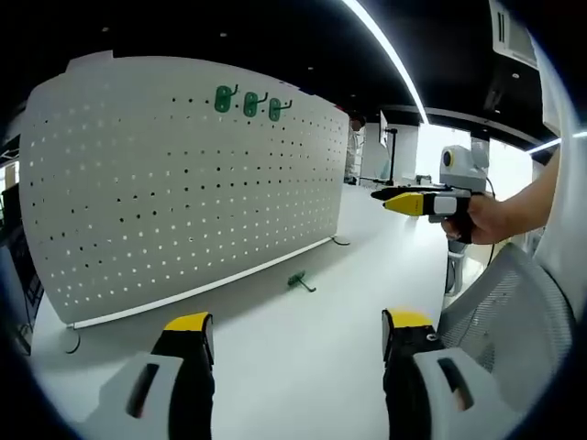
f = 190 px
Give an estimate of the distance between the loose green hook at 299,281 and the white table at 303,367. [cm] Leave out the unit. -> 18.1
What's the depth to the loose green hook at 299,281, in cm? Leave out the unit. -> 35.9
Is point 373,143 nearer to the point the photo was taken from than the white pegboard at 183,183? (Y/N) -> N
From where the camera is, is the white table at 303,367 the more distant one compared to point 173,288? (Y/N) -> N
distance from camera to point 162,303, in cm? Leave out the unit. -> 24.7
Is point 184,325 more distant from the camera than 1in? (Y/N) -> Y
